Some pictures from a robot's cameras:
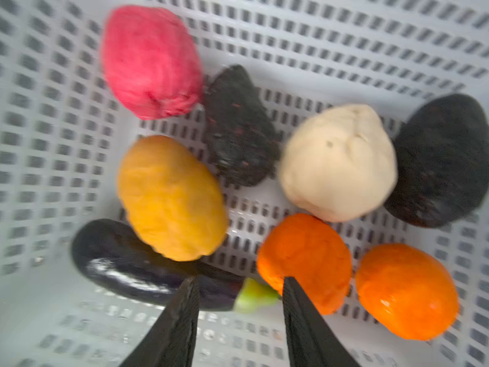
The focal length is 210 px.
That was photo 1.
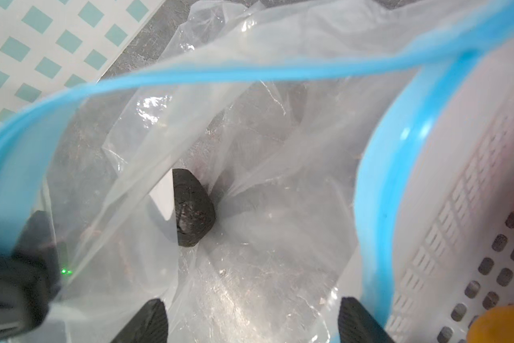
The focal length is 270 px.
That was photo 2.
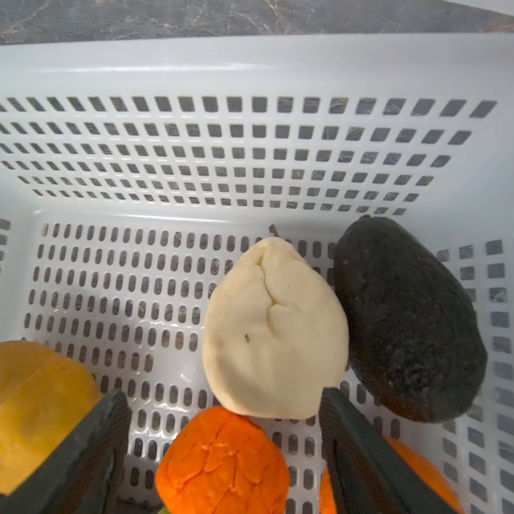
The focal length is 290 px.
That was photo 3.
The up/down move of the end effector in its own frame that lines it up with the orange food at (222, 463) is 2.1 inches down.
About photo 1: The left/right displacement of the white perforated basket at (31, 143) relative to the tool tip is 5.1 inches to the left.
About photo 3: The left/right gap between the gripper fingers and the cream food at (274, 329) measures 0.9 inches to the right.
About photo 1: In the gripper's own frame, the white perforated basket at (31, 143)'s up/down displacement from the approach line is 1.8 inches up.
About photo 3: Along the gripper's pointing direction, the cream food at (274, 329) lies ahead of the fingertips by 1.3 inches.
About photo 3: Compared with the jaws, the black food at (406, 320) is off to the right.
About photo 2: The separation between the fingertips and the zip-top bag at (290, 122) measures 7.7 inches.
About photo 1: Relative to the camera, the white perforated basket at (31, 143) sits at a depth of 5.1 inches.
